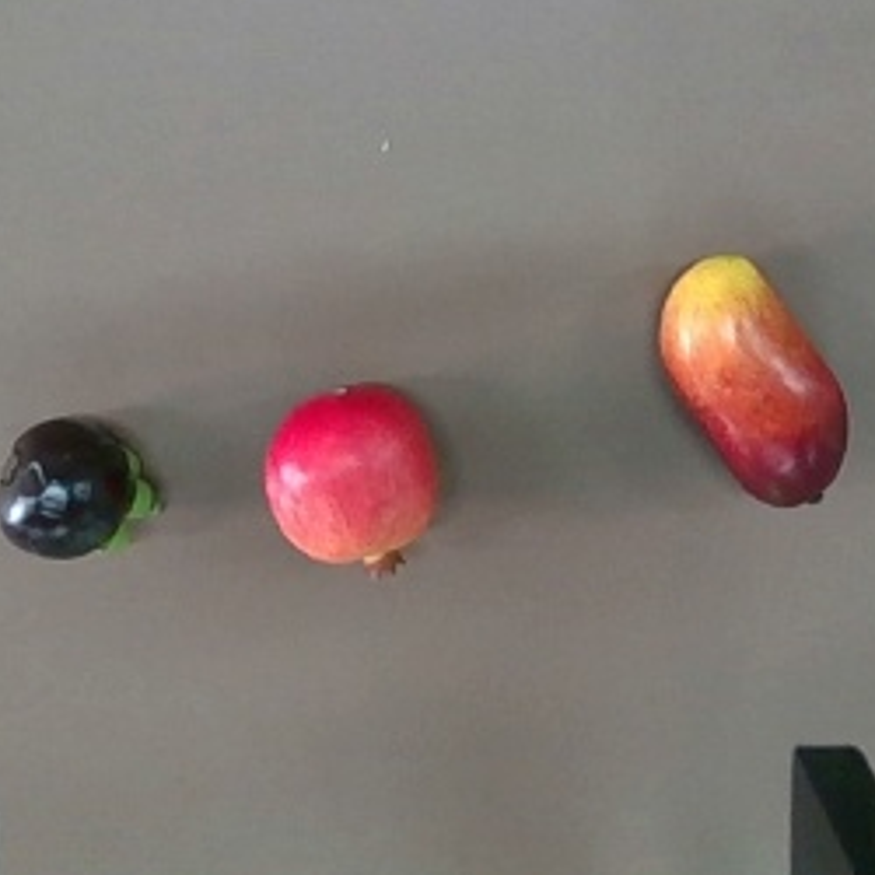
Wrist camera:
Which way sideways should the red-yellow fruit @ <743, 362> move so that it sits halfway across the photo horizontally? Left
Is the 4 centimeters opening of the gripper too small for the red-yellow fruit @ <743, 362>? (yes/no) Yes
